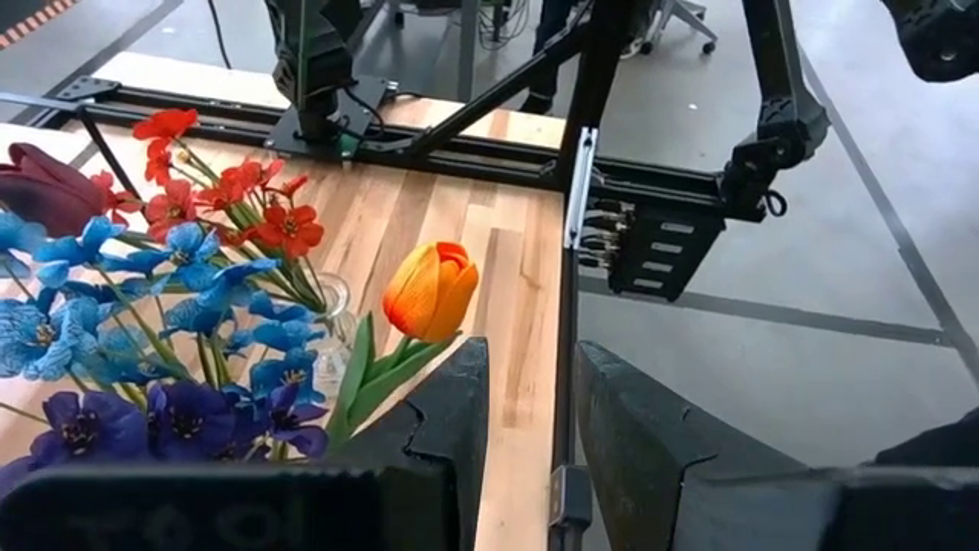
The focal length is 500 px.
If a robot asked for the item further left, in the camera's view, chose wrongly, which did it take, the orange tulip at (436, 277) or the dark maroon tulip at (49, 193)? The orange tulip
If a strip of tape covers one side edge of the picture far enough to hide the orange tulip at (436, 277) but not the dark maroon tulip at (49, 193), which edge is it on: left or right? Right
